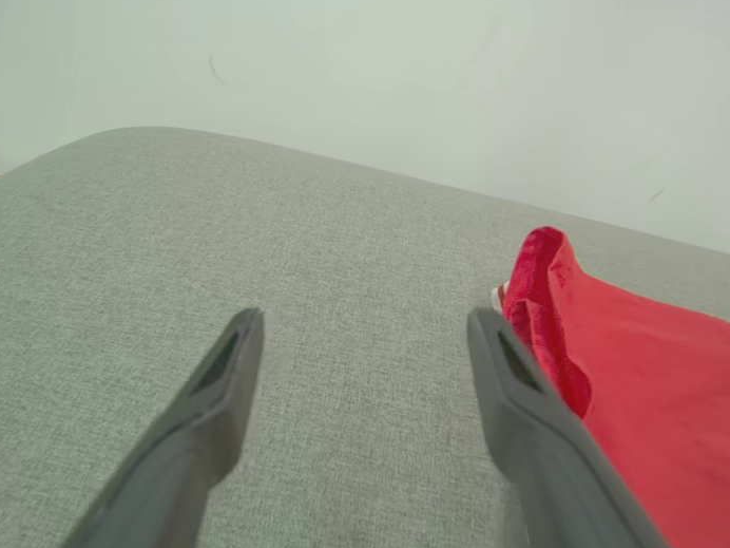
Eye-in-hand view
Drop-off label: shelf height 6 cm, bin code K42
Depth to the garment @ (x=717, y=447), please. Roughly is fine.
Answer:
About 233mm.
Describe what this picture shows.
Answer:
A gripper with two grey fingers is over a grey textured surface, with a piece of red fabric on the right and a pale wall behind.
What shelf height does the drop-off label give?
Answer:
The label gives a shelf height of 6 cm.
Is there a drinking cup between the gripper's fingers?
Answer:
No, there is no cup there.
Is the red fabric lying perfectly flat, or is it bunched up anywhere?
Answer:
It is bunched up and folded along its left edge.
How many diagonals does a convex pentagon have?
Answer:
A convex pentagon has five diagonals.
